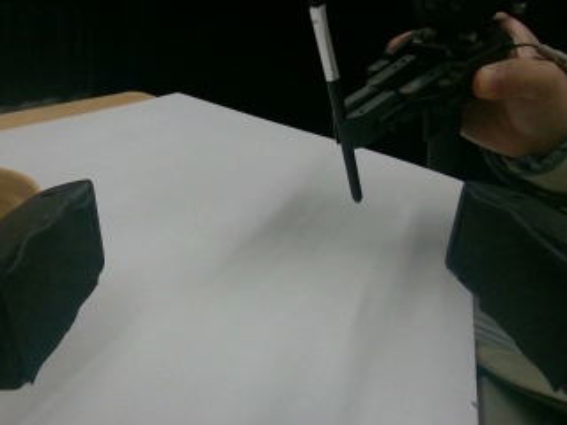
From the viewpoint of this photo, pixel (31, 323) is 6.2 cm away.
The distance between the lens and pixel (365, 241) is 36.8 cm.
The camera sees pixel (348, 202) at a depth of 43.6 cm.
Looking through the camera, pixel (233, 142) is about 53.1 cm away.
